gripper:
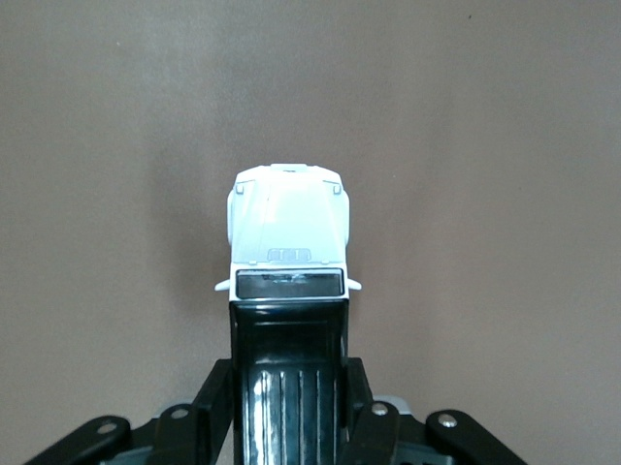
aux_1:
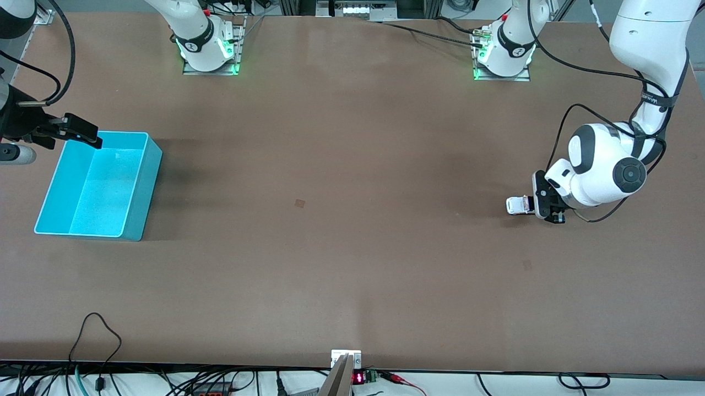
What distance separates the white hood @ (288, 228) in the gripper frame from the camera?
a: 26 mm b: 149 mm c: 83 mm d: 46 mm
b: 149 mm
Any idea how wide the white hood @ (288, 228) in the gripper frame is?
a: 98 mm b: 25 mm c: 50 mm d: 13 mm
c: 50 mm
